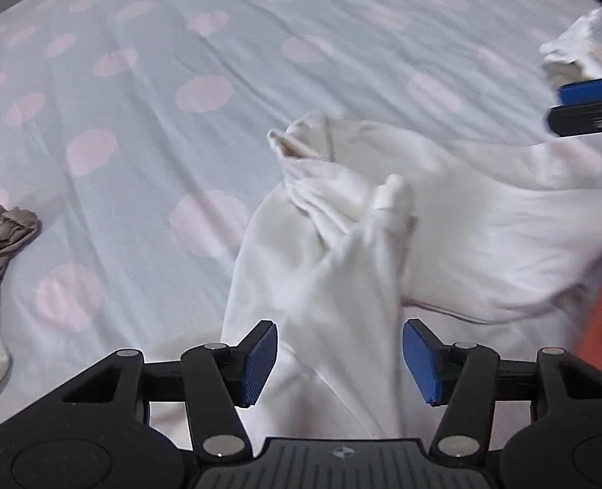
the crumpled white cotton garment near [340, 262]/the surface at [296, 431] farther from lens ... The crumpled white cotton garment near [340, 262]
viewer distance to the surface at [293, 273] ... 28 cm
sensor-to-surface at [36, 225] distance ... 31 cm
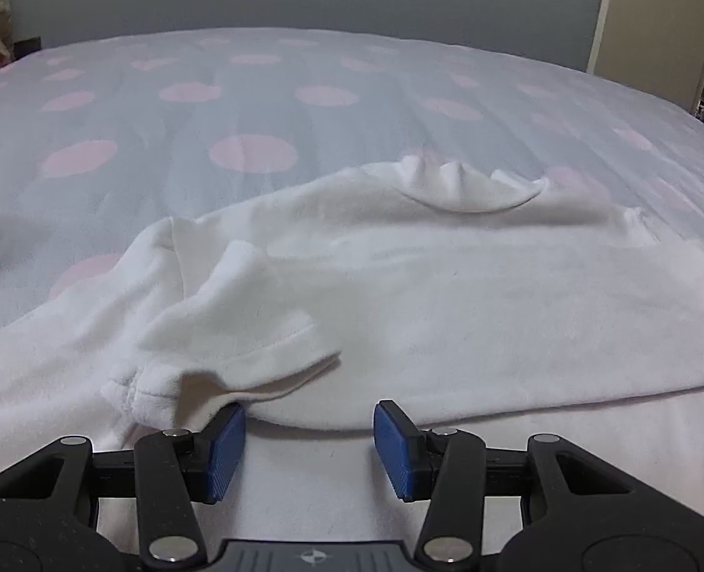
the surface at [459, 19]/the bed near [185, 133] farther from lens ... The surface at [459, 19]
viewer distance to the surface at [601, 112] ... 67 cm
sensor-to-surface at [33, 491] distance ... 7 cm
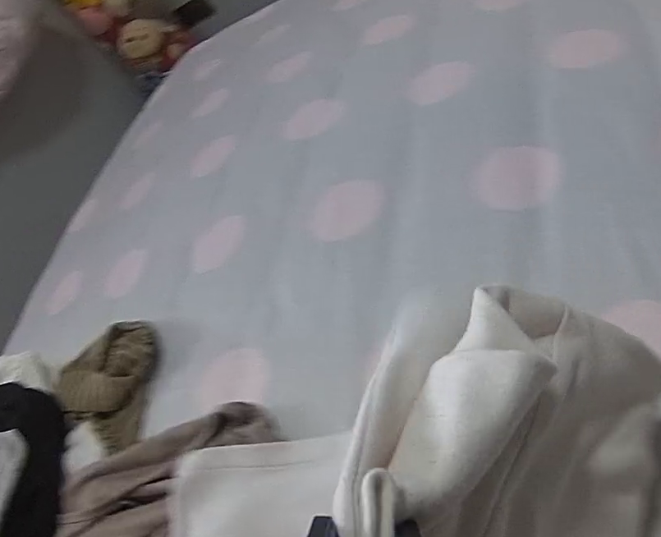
the white garment near [484, 426]/the bed near [626, 122] farther from lens ... The bed
viewer distance to the surface at [75, 371] ... 57 cm
sensor-to-surface at [16, 282] distance ... 157 cm
